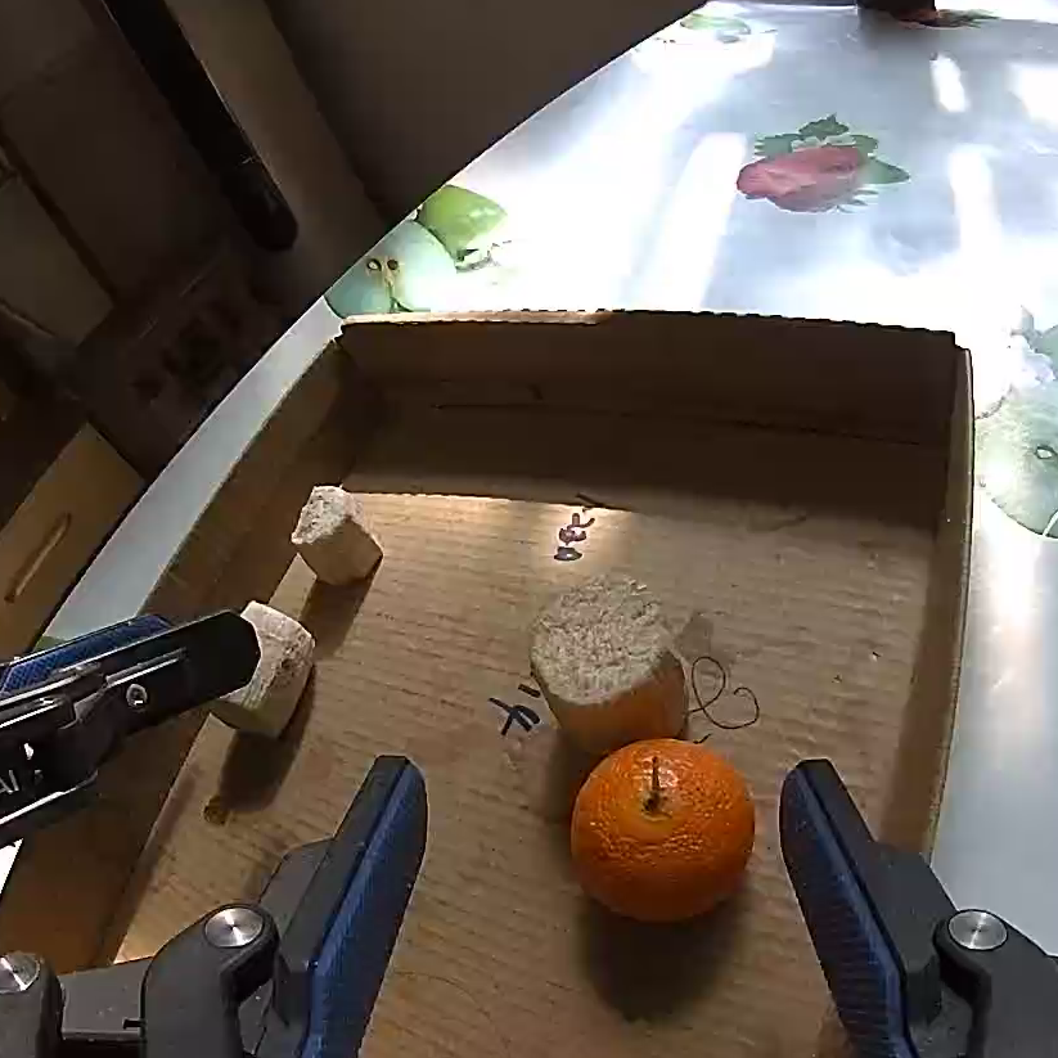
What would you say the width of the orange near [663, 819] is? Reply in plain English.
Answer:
Probably around 0.034m.
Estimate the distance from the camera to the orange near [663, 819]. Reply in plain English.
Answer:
I'd estimate 0.133m.
